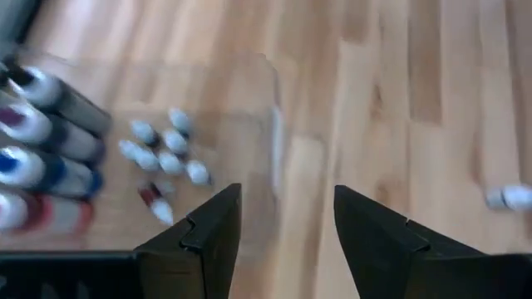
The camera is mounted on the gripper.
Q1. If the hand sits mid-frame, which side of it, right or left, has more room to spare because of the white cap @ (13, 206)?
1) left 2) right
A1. 2) right

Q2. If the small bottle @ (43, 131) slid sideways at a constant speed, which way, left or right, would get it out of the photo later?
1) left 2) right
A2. 2) right

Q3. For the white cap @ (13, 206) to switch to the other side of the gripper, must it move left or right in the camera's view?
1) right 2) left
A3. 1) right

